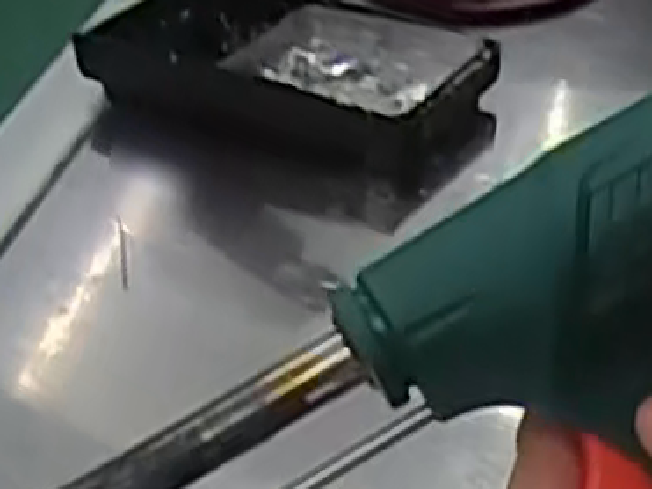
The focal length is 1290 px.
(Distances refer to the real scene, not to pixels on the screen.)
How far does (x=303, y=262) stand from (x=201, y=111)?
9.6 cm

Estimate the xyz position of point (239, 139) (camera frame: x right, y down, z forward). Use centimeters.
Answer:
(-3.5, -4.3, 52.7)

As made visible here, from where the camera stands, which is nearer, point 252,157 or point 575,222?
point 575,222

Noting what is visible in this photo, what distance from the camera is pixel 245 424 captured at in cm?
25.0

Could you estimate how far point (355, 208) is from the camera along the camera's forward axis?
48.6 cm

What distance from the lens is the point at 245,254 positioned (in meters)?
0.613

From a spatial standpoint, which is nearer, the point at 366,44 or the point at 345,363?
the point at 345,363

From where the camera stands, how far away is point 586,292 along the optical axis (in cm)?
23.9

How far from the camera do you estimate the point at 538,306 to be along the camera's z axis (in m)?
0.242

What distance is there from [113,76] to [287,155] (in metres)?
0.095

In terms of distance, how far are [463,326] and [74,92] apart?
369 mm

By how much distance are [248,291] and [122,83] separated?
12.1 centimetres

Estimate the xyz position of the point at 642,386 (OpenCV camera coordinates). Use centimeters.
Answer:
(6.2, 2.8, 25.0)

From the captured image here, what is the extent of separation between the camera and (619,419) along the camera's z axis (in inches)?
9.98

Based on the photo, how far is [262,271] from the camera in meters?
0.613

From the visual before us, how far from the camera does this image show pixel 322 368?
0.823 ft

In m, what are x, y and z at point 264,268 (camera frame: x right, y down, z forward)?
(-0.029, 0.011, 0.612)

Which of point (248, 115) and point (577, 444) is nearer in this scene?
point (577, 444)

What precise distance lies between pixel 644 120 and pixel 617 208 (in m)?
0.022

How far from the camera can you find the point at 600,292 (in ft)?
0.785

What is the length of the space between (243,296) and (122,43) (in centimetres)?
13.9
